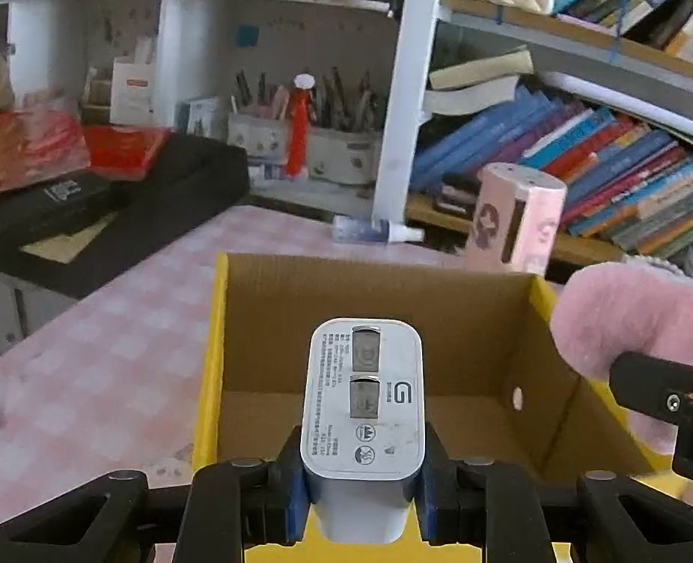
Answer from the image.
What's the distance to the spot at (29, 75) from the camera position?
About 95.9 centimeters

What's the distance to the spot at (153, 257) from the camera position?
About 60.2 centimeters

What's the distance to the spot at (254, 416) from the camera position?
About 39.8 centimeters

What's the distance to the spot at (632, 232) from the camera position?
About 73.0 centimeters

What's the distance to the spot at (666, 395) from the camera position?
About 14.3 centimeters

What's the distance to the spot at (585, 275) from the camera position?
About 18.1 centimeters

